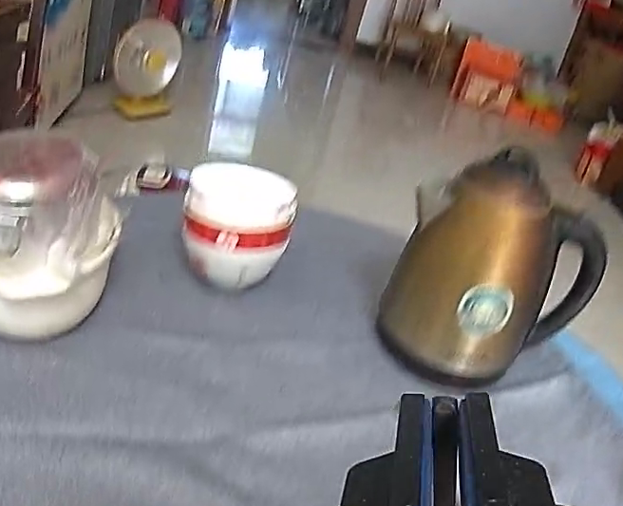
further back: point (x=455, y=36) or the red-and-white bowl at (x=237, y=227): point (x=455, y=36)
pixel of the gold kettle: (x=484, y=274)
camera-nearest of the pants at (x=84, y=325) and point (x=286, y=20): no pants in this image
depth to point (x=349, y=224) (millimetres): 817
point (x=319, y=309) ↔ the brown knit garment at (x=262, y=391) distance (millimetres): no brown knit garment in view
